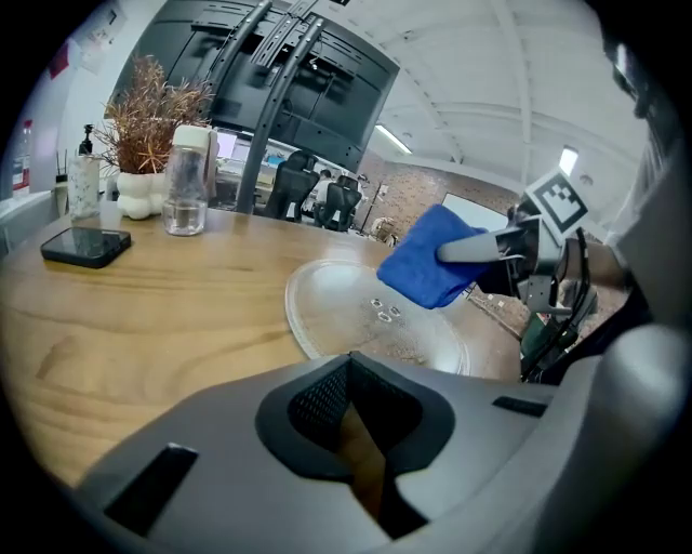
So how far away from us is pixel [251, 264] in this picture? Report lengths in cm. ~20 cm.
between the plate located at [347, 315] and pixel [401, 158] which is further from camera Pixel [401, 158].
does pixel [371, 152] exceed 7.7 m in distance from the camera No.
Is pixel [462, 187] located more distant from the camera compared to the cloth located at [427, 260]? Yes.
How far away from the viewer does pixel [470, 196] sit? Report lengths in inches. ~116 in.
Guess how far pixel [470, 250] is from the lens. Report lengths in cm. ~16 cm.
